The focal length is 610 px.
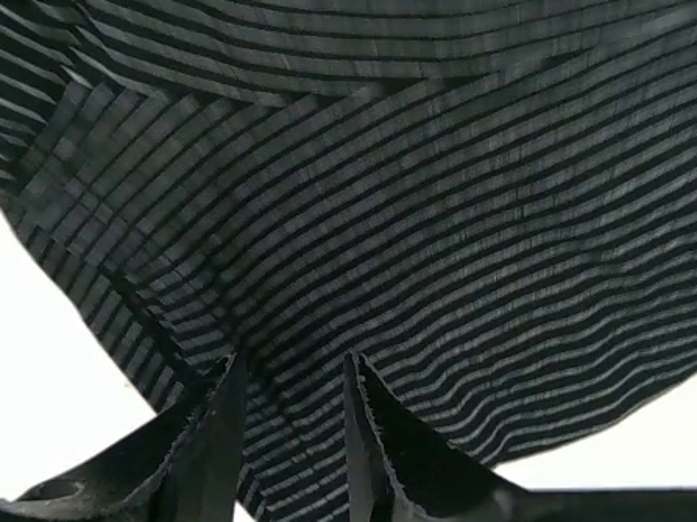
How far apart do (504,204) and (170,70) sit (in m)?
0.093

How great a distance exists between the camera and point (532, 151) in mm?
160

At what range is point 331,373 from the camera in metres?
0.175

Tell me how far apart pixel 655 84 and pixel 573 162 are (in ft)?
0.093

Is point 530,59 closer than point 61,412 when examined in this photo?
Yes

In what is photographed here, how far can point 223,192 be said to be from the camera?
15.8cm

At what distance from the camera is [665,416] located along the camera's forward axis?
19.2 centimetres

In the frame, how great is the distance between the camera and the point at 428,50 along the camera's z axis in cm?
15.2

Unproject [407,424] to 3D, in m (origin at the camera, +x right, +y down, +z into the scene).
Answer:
(0.009, 0.026, 0.098)

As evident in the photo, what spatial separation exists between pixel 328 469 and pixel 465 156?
0.328 ft

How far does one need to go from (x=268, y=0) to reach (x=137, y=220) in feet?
0.212

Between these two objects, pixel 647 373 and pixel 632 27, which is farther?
pixel 647 373

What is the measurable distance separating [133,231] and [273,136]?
4.5 cm

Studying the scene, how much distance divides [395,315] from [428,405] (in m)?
0.030

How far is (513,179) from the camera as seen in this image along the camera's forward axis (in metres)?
0.162

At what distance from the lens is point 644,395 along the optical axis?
184mm

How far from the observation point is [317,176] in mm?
159

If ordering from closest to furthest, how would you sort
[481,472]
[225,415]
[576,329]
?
[481,472] < [225,415] < [576,329]

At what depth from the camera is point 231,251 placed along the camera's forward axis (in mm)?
163

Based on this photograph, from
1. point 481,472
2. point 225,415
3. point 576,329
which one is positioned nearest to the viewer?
point 481,472

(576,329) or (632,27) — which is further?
(576,329)

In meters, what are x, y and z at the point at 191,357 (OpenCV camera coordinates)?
(-0.045, 0.028, 0.173)

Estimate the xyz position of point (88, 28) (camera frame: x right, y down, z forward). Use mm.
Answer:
(-65, -58, 148)
